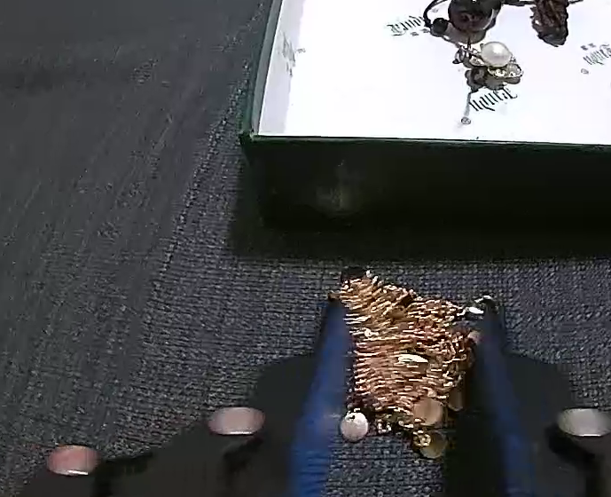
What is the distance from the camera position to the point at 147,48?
0.198 meters

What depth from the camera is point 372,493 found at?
0.364ft

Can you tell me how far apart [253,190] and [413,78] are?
70mm

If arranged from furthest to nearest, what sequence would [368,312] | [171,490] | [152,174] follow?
[152,174] > [368,312] > [171,490]

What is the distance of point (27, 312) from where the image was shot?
140 mm

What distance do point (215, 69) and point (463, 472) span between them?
15.2 centimetres

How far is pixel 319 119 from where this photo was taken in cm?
17.0

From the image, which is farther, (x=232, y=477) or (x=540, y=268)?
(x=540, y=268)

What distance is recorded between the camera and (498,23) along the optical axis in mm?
196

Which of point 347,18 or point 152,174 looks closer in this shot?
point 152,174

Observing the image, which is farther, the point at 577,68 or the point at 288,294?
the point at 577,68

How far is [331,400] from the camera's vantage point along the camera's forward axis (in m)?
0.095

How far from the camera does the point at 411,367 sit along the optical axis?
4.77 inches

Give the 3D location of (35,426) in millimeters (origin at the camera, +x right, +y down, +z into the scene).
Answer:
(-70, 46, 122)

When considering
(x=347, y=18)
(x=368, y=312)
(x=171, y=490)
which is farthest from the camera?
(x=347, y=18)

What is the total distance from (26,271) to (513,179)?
0.449 ft

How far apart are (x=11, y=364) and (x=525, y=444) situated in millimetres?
126

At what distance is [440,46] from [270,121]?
0.083 meters

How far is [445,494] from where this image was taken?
0.357 ft

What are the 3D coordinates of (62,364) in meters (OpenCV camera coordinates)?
(-0.064, 0.031, 0.131)

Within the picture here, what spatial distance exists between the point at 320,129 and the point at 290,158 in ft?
0.156

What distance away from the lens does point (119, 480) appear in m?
0.074

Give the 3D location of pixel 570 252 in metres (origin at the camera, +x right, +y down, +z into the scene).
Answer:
(0.073, 0.002, 0.139)
